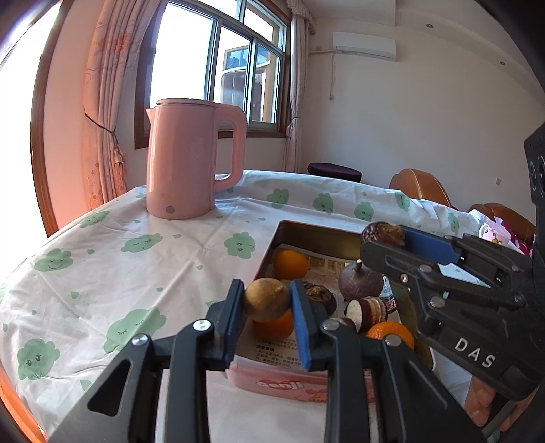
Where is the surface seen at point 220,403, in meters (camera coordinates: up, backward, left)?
(-0.118, -0.106, 0.032)

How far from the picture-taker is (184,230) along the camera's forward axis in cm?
31.6

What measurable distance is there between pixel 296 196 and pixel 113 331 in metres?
0.397

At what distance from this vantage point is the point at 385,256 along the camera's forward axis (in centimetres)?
11.0

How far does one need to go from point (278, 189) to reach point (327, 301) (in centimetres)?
30.3

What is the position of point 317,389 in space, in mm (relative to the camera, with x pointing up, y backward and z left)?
(-96, -98, -31)

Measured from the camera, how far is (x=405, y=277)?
0.306 feet

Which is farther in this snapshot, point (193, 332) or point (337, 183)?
point (337, 183)

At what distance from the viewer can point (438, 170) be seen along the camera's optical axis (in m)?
1.787

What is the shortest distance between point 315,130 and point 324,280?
2540 millimetres

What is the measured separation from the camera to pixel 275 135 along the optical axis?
6.680ft

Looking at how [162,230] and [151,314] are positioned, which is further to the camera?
[162,230]

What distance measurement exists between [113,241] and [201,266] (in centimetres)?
15.9

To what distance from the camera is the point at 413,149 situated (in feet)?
6.108

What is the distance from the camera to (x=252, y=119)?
5.898 feet

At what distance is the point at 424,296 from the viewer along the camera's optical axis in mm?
68
